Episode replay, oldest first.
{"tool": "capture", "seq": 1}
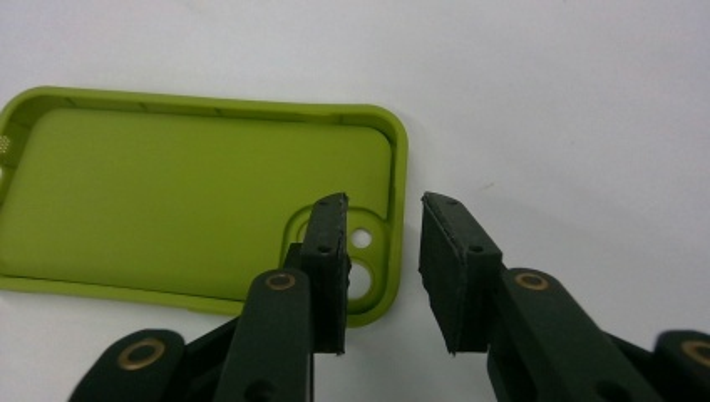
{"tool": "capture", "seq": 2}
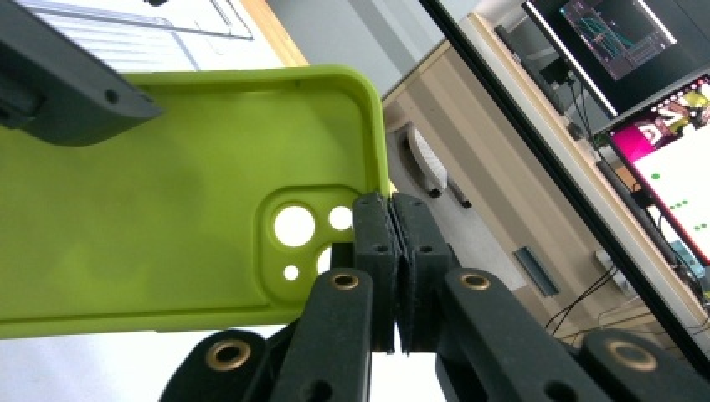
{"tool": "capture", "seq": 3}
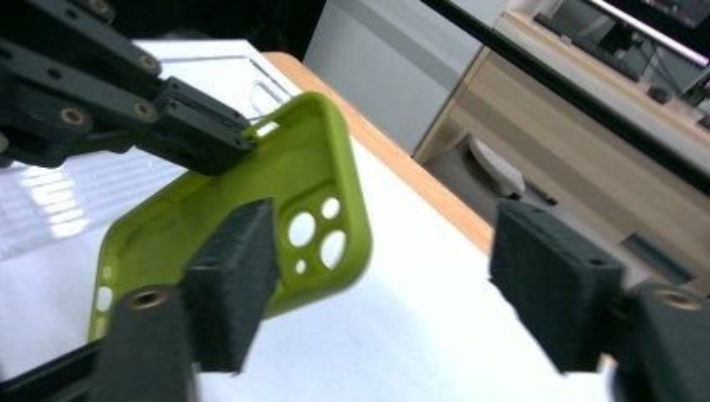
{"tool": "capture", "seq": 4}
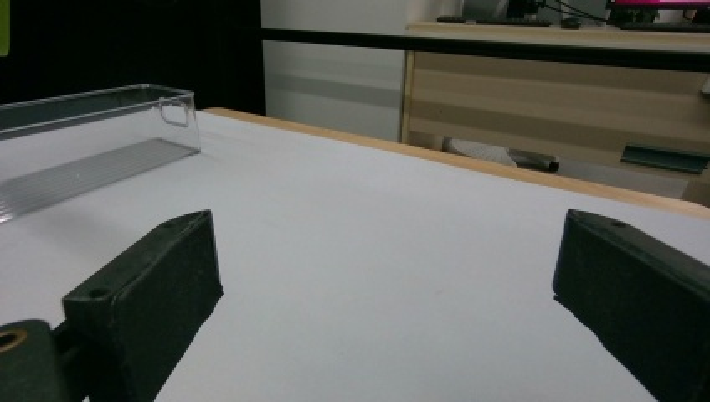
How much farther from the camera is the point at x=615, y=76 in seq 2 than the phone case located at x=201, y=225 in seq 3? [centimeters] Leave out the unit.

126.4

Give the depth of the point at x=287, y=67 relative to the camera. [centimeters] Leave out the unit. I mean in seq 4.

174.6

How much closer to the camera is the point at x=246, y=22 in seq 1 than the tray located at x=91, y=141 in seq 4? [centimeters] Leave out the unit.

18.8

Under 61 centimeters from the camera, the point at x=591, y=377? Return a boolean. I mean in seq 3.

true

